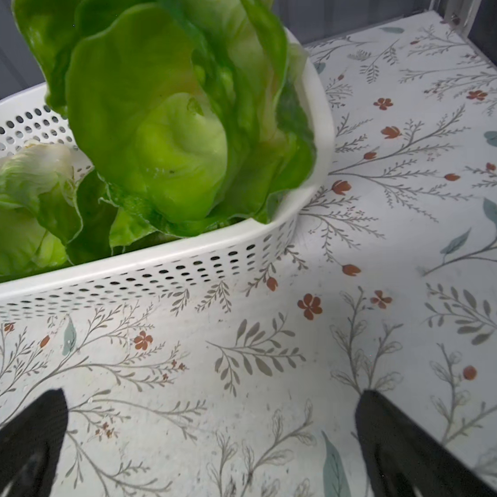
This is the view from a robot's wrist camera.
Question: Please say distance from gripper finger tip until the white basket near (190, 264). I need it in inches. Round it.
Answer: 3 inches

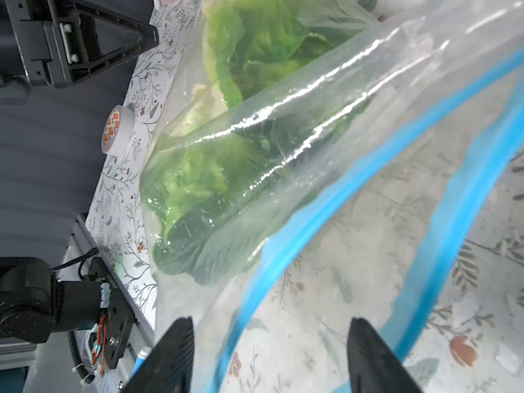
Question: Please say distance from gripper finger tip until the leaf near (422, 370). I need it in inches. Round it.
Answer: 5 inches

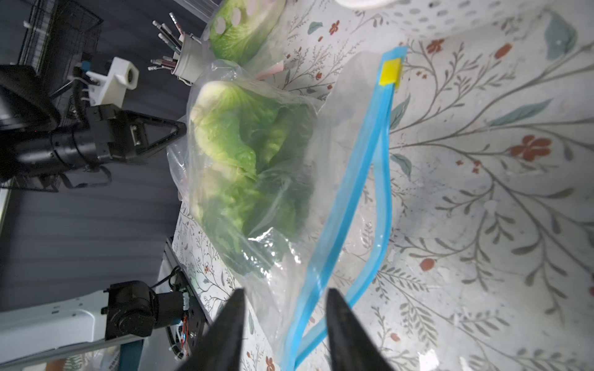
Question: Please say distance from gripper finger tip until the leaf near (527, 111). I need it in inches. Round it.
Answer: 7 inches

